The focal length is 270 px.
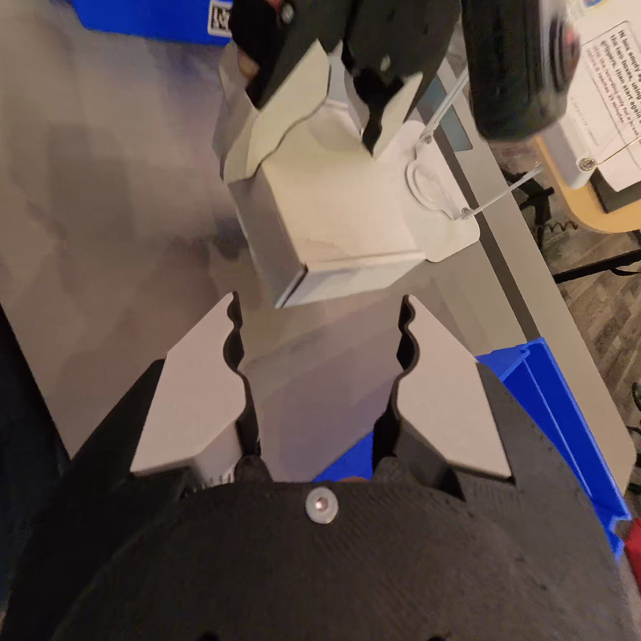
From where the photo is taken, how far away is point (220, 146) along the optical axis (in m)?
0.191

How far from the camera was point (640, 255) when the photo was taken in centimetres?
138.5

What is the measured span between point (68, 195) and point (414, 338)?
0.929 ft

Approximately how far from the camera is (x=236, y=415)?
71mm

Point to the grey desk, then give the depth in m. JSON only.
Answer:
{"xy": [104, 173], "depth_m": 0.230}

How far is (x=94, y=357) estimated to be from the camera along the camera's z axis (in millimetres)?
199

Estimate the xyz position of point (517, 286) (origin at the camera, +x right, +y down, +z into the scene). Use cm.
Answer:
(35.4, -6.0, 48.1)

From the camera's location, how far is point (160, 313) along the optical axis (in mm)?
224

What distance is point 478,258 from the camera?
0.447 metres

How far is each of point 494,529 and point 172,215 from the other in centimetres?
29.2

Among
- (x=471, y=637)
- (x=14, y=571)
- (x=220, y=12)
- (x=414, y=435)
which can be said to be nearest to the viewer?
(x=471, y=637)

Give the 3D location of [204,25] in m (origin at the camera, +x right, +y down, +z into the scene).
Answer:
(-0.122, -0.311, 0.284)

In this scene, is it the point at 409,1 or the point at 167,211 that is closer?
the point at 409,1

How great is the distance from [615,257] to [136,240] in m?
2.187

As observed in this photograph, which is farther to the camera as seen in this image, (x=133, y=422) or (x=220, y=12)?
(x=220, y=12)

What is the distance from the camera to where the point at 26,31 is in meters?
0.227

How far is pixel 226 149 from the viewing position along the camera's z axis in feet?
0.525

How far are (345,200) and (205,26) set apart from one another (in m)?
0.285
